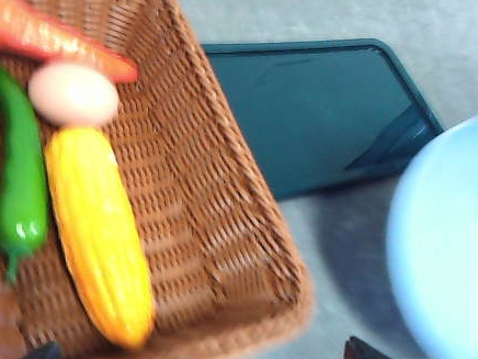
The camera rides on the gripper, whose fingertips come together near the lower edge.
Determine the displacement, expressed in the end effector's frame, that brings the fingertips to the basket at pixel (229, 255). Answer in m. right by 0.016; down by 0.062; forward by 0.209
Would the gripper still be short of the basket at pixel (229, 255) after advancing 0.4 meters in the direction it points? No.
